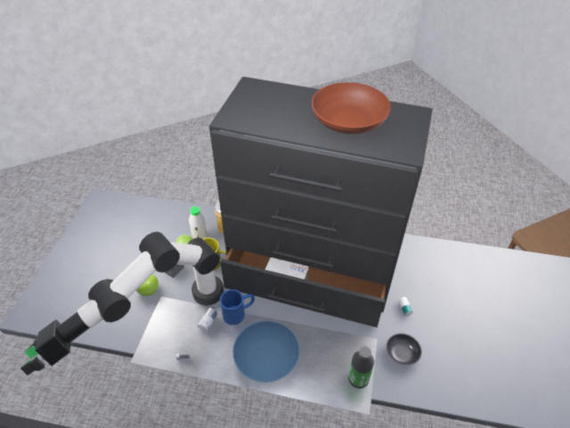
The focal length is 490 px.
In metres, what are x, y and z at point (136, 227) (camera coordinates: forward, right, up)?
(1.713, -0.515, -0.048)

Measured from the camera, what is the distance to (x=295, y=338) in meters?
1.373

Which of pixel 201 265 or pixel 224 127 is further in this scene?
pixel 201 265

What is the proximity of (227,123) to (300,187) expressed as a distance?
0.760ft

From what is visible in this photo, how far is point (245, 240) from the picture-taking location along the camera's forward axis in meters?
1.411

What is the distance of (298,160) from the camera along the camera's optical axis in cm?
113.5

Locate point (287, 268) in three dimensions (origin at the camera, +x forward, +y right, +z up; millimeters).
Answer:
(1483, 7, -165)

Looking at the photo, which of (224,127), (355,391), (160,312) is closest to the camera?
(224,127)

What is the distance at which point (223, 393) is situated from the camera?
2253 mm

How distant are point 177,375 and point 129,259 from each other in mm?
923

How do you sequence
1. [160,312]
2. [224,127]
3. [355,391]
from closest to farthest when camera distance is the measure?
[224,127] < [355,391] < [160,312]

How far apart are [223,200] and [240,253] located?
1.045 feet

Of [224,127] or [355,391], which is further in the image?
[355,391]

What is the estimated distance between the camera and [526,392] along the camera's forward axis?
1313mm

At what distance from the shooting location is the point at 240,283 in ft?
4.879

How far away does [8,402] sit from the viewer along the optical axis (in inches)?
87.53

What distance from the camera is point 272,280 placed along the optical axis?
1.424 metres

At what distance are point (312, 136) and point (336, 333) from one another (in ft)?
2.002

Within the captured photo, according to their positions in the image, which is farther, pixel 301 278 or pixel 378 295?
pixel 378 295

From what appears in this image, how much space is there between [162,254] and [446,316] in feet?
2.791

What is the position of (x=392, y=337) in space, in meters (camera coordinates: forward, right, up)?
(1.401, 0.305, -0.350)

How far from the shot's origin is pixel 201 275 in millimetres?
1416

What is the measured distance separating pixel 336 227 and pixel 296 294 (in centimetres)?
28.6
